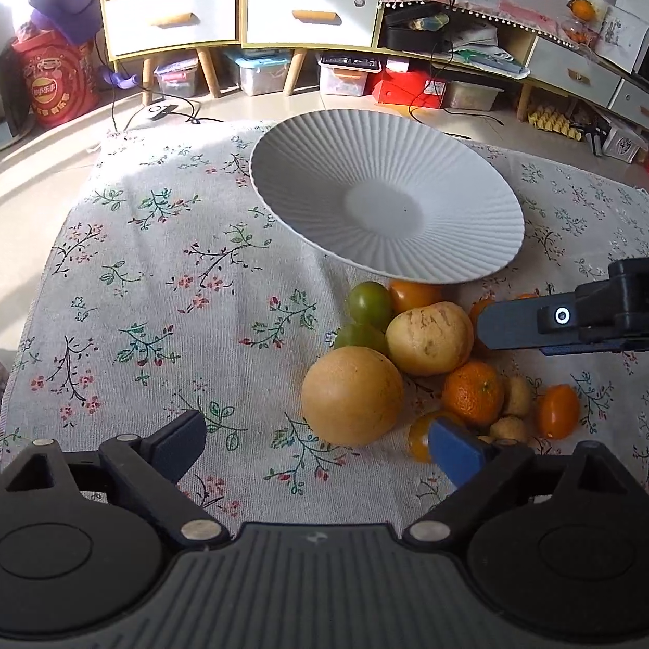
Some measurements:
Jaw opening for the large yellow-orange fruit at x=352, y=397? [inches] 1.9 in
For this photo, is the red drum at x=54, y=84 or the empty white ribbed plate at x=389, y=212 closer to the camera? the empty white ribbed plate
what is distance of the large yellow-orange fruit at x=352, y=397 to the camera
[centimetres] 17.0 cm
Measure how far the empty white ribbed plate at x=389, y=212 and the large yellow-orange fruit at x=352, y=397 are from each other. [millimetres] 175 mm
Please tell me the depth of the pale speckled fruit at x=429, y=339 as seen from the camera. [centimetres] 19.1 cm
